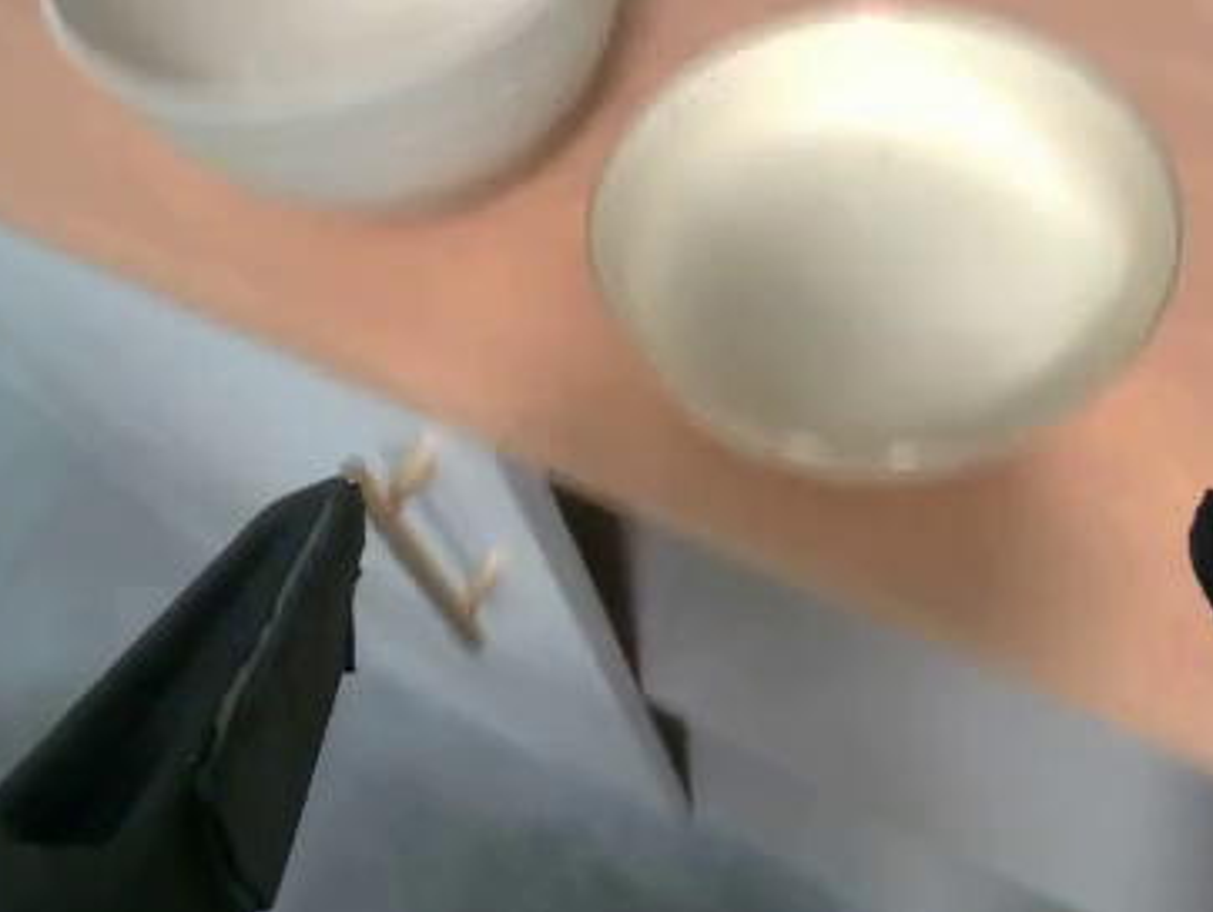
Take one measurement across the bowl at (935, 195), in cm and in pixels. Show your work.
True size ≈ 14.0 cm
Edge pixels: (682, 397), (1094, 70)
Apparent size = √((1094 - 682)² + (397 - 70)²) = 526 px
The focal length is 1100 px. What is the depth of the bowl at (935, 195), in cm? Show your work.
Distance = focal length · true size / apparent size = 1100 · 14.0 / 526 = 29.3 cm
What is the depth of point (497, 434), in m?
0.29
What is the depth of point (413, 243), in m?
0.33
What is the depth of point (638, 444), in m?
0.28
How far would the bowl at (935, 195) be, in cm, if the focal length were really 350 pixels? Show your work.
Distance = focal length · true size / apparent size = 350 · 14.0 / 526 = 9.3 cm
